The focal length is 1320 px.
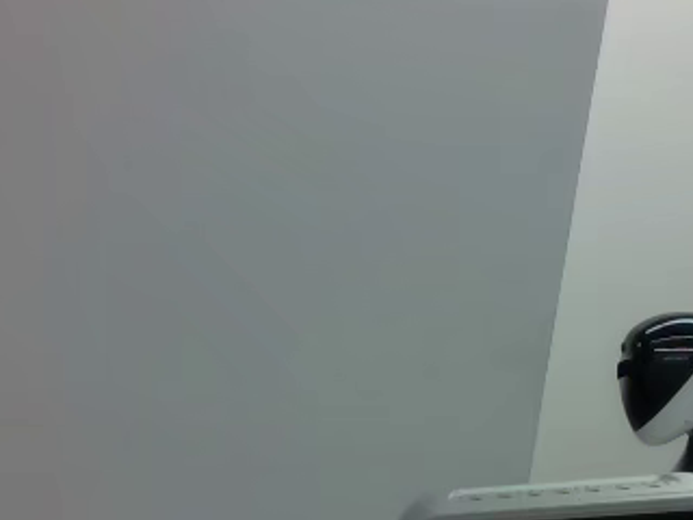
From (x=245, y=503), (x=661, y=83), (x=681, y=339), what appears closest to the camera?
(x=245, y=503)

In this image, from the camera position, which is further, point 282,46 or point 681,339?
point 681,339

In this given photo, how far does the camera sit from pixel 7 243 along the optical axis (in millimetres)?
804

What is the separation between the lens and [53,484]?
77.9 centimetres

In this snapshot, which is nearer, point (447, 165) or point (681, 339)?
point (447, 165)

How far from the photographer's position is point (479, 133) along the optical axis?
0.80 meters

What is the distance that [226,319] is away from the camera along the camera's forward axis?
2.591 feet

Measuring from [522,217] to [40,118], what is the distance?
0.986ft

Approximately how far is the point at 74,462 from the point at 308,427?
0.14m

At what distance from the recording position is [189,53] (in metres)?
0.82

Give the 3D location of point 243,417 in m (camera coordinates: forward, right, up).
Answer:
(0.779, -0.061, -0.094)

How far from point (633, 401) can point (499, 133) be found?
1353 millimetres

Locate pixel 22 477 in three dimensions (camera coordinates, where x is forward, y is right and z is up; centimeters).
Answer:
(78.1, -19.4, -13.1)

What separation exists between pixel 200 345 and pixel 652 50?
240.4 cm

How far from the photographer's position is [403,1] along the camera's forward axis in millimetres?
815

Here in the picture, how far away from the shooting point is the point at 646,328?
6.862 feet

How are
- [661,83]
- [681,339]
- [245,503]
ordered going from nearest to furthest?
[245,503] < [681,339] < [661,83]

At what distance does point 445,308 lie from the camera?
78.3cm

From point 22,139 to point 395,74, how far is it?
231 mm

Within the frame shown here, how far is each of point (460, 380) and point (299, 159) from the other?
165 mm

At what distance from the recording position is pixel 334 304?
787 mm

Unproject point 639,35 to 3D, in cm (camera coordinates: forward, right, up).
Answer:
(301.4, 65.0, 49.6)

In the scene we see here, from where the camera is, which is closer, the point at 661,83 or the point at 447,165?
the point at 447,165
